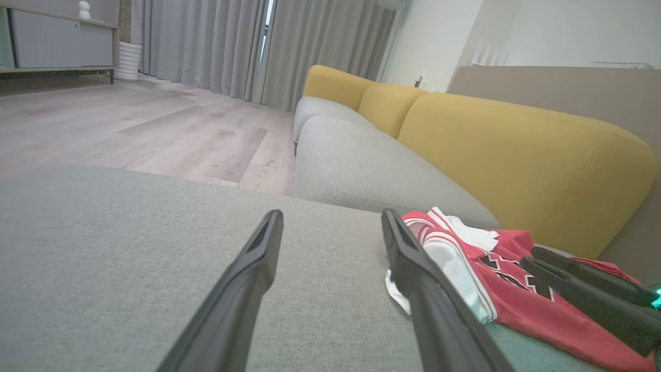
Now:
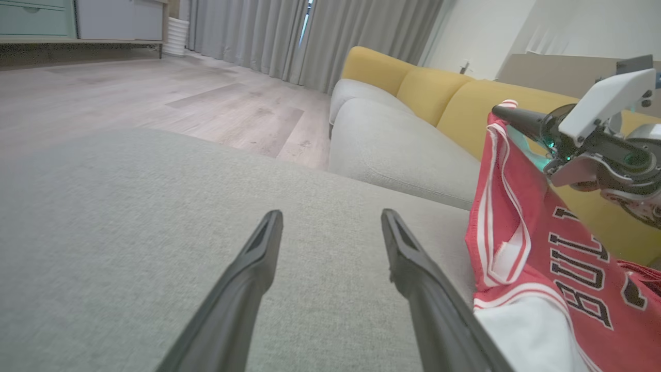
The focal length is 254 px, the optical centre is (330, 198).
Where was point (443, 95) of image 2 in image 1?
[401, 108]
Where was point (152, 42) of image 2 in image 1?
[102, 67]
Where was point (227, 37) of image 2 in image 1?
[184, 60]
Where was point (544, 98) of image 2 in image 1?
[491, 106]
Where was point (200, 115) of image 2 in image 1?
[156, 141]
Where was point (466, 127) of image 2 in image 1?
[424, 137]
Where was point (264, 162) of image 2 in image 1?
[214, 194]
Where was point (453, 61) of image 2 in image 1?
[408, 75]
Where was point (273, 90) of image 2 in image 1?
[235, 110]
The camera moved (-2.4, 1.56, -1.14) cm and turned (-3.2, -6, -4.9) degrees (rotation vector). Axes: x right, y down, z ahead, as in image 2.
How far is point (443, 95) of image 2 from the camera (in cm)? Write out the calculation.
Same point in image 1: (401, 108)
Lens distortion: small
Without the rotation = (401, 108) rotated by (3.2, 6, 4.9) degrees = (441, 96)
Disparity in x = 441 - 443 = -2 px, too small to triangulate
Depth by eye ≈ 156.5 cm
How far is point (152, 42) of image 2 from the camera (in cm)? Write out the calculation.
Same point in image 1: (102, 67)
Lens distortion: too large to triangulate
Depth by eye ≈ 207.9 cm
